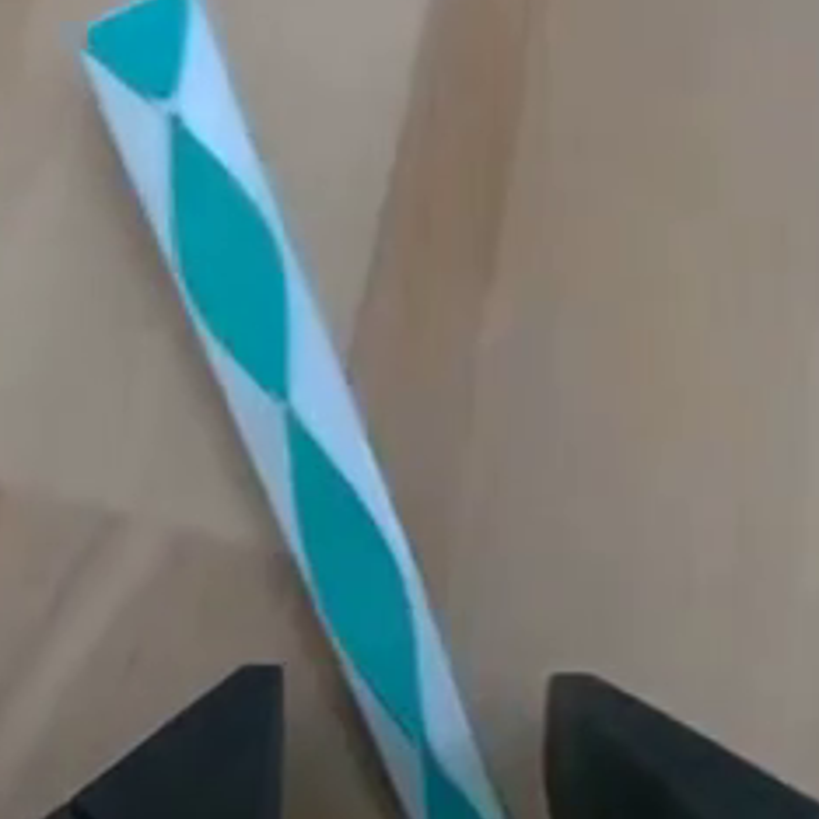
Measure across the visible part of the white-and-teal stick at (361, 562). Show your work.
True size: about 1.1 cm
Edges: (304, 585), (409, 544)
Apparent size = sqrt((409 - 304)^2 + (585 - 544)^2) = 113 px
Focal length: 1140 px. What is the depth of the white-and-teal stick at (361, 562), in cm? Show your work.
Depth = focal length * true size / apparent size = 1140 * 1.1 / 113 = 11.1 cm
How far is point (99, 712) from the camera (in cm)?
10.9
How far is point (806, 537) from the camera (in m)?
0.124
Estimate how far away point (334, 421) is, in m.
0.117
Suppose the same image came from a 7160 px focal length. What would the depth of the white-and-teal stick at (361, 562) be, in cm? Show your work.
Depth = focal length * true size / apparent size = 7160 * 1.1 / 113 = 69.7 cm
